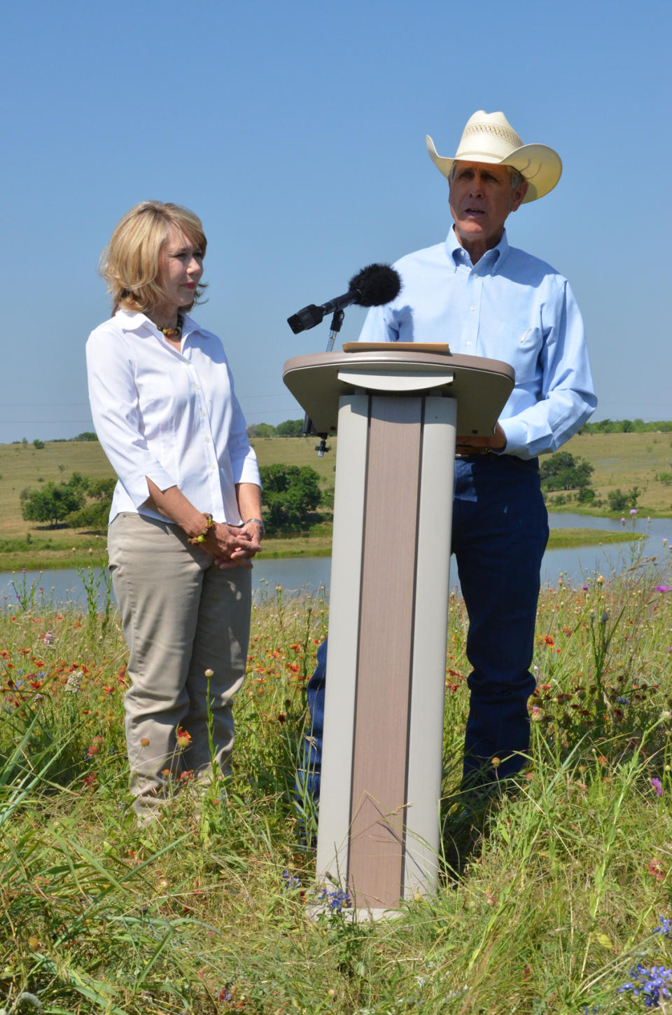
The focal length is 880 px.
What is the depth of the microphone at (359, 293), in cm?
285.2
